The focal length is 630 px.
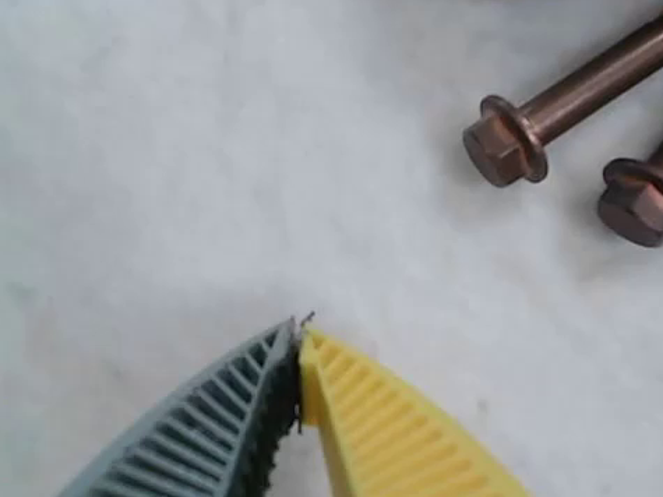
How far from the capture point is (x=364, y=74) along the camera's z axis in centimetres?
15.4

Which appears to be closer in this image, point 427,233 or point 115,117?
point 427,233

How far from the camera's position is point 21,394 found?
0.159 m

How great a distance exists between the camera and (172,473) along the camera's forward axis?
0.089 m

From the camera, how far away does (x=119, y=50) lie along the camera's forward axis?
0.168 metres

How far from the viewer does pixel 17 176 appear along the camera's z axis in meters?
0.169

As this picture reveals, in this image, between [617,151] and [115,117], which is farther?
[115,117]

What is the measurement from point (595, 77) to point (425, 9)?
0.046 meters

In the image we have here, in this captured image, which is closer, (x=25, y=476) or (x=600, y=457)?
(x=600, y=457)

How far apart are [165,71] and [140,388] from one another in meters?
0.081

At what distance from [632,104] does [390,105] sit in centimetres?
5.4

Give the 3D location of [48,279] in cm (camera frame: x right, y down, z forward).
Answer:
(-7.2, 0.8, 16.2)

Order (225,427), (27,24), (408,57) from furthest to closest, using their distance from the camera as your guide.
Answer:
(27,24), (408,57), (225,427)

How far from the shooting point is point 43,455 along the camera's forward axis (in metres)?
0.155

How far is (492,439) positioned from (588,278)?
1.58 inches

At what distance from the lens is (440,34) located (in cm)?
15.1

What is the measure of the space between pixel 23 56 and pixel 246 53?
6.5 centimetres

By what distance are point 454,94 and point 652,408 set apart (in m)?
0.081

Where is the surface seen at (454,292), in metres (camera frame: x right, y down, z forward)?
(0.028, 0.010, 0.142)

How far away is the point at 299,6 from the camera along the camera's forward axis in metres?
0.160

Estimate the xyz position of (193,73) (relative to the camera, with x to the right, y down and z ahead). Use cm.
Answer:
(-3.6, -4.6, 16.3)

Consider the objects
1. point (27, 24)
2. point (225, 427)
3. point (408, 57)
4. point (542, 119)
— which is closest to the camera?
point (225, 427)

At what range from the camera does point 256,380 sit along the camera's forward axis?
11.3 cm
